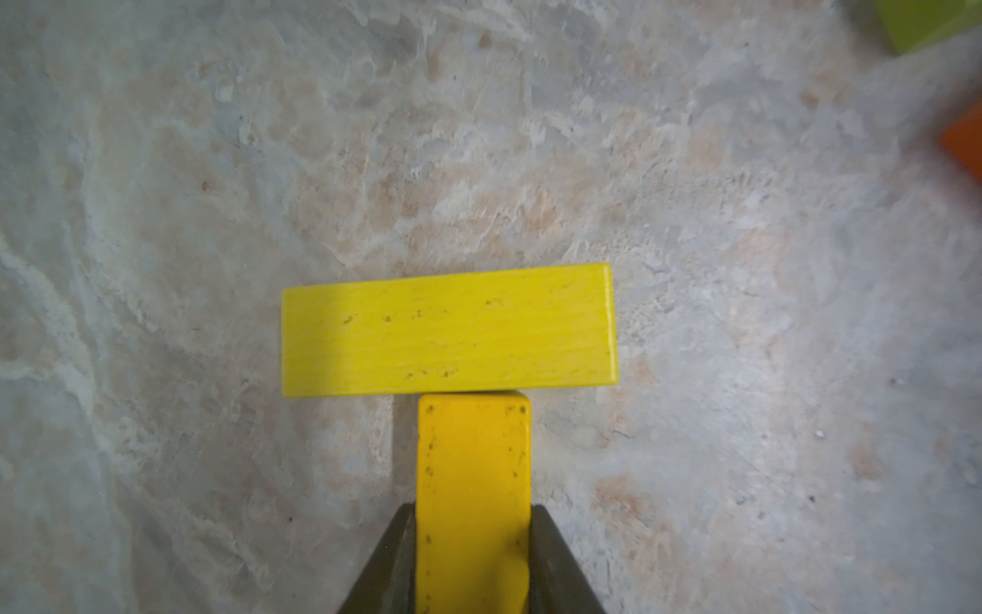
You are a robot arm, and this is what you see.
Prompt: Where is the short yellow block near (x=473, y=451) vertically relative to where my hand is pointing, in the wrist camera image in centimetres? Format: JSON Count down as positive.
Response: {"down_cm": -2.5}

Prompt: how far till the fingertips are even with the long yellow block near (x=448, y=329)
[centimetres] Format: JSON
Response: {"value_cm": 1.3}

Prompt: For the gripper to line up with the long yellow block near (x=448, y=329), what vertical move in the gripper's own frame is needed in centimetres? Format: JSON Count down as positive.
Response: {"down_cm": -4.8}

Prompt: What distance is the short yellow block near (x=473, y=451) from the camera at in centimetres? Format: JSON
Response: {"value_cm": 8.2}

